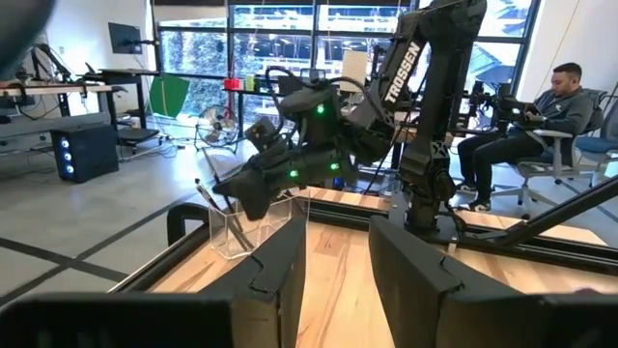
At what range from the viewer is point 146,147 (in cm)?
396.0

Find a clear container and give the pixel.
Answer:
(244,225)

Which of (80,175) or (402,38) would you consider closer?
(402,38)

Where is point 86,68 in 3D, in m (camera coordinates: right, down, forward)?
(-2.604, -1.260, 3.588)

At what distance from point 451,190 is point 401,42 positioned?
265 millimetres

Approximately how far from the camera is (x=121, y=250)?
6.314 feet

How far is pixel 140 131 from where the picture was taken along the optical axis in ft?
12.783

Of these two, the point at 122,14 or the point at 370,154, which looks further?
the point at 122,14

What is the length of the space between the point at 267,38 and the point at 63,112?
2624 millimetres

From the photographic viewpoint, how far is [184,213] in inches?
22.34

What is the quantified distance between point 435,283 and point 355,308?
37.9cm

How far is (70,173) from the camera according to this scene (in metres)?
2.855

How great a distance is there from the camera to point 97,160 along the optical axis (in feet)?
9.881

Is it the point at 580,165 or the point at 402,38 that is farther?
the point at 580,165

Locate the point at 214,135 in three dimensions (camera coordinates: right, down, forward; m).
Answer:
(-1.260, -0.539, 4.098)

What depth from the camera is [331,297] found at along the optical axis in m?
0.426

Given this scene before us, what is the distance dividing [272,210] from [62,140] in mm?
3120

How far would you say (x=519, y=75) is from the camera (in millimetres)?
3484
